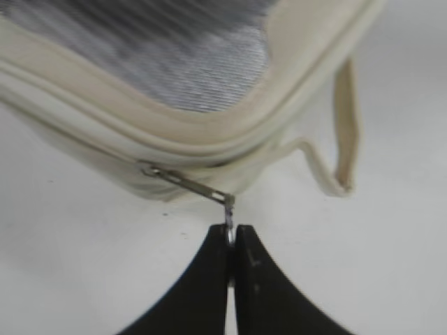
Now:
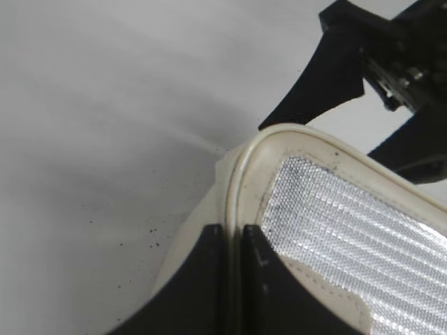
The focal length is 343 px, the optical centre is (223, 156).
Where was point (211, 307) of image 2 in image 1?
on the gripper
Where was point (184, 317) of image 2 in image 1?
on the gripper
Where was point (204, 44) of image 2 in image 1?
out of view
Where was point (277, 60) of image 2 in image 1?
out of view
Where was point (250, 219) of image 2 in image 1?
moved
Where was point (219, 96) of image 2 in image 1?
out of view
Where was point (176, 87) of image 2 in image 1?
out of view
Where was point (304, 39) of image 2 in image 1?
out of view
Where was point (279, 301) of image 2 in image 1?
on the gripper
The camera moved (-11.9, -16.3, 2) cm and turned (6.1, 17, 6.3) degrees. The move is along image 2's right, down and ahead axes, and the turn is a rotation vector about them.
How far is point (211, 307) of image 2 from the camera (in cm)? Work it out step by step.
Same point in image 1: it moves with the camera, so can't triangulate
Depth ≈ 7.3 cm
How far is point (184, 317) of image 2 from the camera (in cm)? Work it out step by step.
Same point in image 1: it moves with the camera, so can't triangulate
Depth ≈ 6.7 cm
